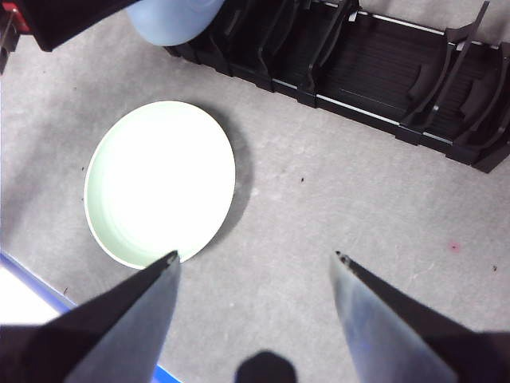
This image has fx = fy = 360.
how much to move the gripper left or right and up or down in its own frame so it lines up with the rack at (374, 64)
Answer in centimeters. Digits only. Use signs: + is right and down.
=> (12.2, -5.9)
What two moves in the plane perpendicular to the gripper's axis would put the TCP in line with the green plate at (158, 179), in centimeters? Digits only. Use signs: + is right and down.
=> (-12.6, 7.7)
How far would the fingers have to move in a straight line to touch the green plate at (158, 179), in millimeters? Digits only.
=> 339
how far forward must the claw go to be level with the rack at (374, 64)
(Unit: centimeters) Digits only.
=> 29.1
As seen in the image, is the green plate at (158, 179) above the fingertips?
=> yes
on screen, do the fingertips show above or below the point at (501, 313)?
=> above
